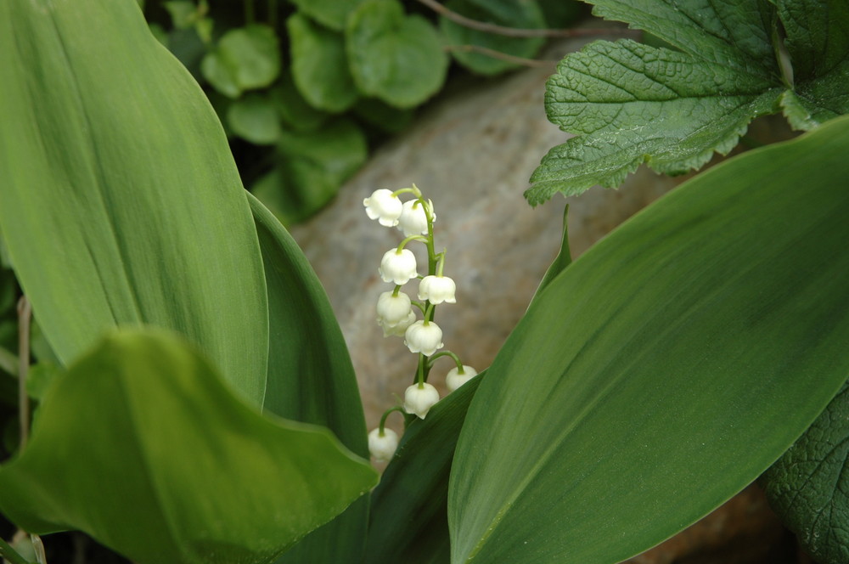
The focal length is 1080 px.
the gray rock at (468, 223)–the flower cluster at (406, 307) distance: 0.12 m.
depth reading for the flower cluster: 0.24 m.
the flower cluster overall length: 0.06 m.
